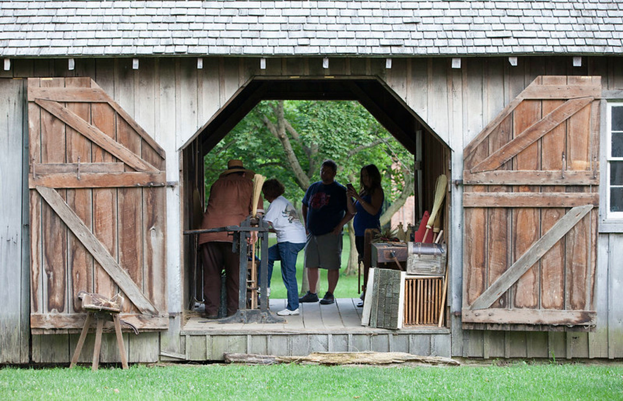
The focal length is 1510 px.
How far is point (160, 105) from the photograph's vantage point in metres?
16.1

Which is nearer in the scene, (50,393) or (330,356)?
(50,393)

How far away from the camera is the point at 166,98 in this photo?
16.1 meters

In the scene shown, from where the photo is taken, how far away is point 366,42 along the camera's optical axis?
15734 millimetres

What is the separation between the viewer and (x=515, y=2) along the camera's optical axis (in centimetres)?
1661

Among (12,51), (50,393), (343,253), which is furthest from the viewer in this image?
(343,253)

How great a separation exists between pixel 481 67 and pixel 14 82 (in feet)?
16.4

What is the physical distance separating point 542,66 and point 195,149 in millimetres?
6533

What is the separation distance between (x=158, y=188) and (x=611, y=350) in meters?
5.24

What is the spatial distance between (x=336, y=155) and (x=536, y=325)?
1972 centimetres

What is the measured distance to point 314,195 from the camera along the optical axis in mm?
20719

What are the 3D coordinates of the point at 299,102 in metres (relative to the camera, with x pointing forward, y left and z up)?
(40.91, 0.34, 2.66)

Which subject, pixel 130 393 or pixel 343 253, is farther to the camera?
pixel 343 253

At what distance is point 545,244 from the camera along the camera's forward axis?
620 inches

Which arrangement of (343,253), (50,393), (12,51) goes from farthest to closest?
(343,253) > (12,51) > (50,393)

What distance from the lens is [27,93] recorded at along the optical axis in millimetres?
16094

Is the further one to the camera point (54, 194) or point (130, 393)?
point (54, 194)

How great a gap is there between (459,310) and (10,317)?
15.9ft

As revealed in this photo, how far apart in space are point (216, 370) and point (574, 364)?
4033 mm

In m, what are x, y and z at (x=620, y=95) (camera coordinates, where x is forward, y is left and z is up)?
(16.27, -3.32, 1.13)

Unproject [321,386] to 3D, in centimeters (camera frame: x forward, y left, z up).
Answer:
(1379, -9, -169)

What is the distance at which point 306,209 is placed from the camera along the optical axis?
22.0 meters

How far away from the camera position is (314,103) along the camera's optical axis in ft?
121
